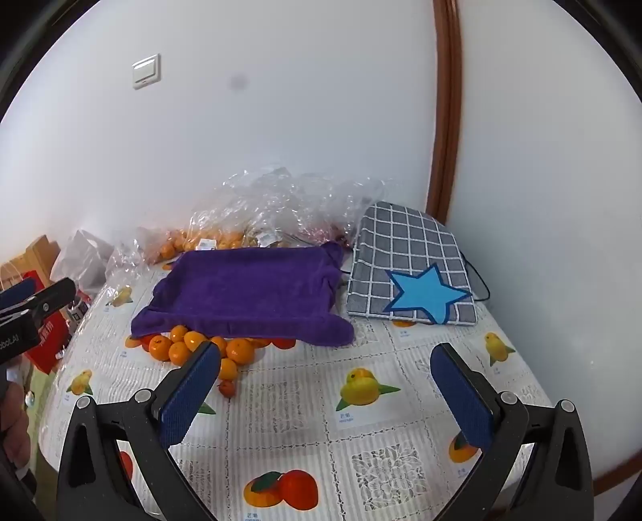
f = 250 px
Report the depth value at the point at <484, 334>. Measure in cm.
35.8cm

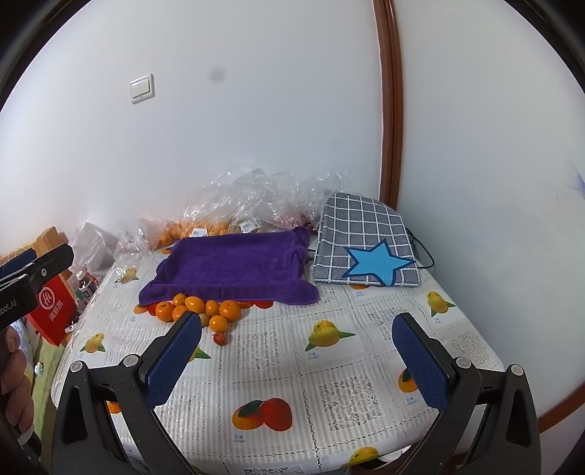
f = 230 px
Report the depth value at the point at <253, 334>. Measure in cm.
37.1cm

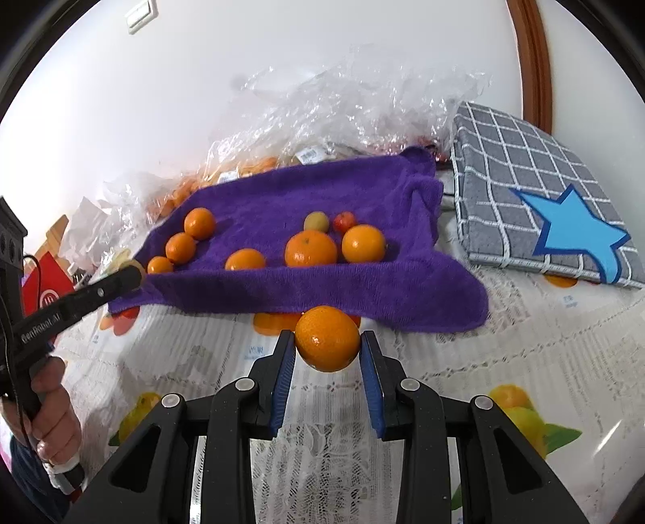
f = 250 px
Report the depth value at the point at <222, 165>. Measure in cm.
40.9cm

